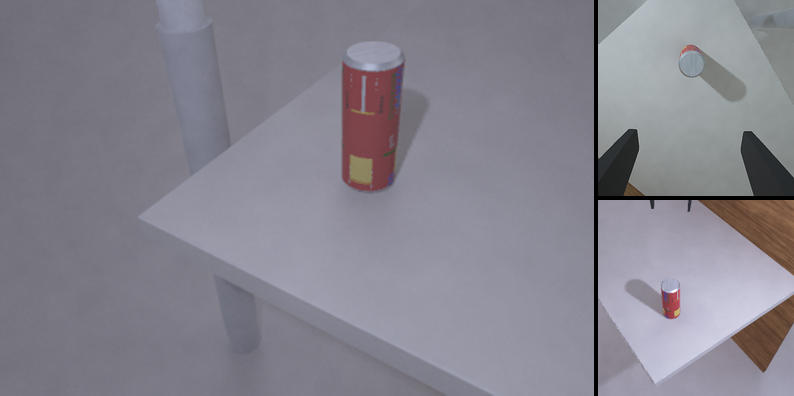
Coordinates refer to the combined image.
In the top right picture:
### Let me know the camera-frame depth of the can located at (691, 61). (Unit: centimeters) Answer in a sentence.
From where the picture was taken, the can located at (691, 61) is about 33.0 cm away.

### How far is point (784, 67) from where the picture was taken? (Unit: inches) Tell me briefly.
The depth of point (784, 67) is 52.9 in.

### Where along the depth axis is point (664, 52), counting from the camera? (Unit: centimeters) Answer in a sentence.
Relative to the camera, point (664, 52) sits at a depth of 45.1 cm.

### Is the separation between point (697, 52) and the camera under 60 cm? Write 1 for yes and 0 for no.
1

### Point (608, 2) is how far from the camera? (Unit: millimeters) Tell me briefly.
Point (608, 2) has a depth from the camera of 1118 mm.

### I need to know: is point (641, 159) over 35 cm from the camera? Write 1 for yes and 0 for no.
1

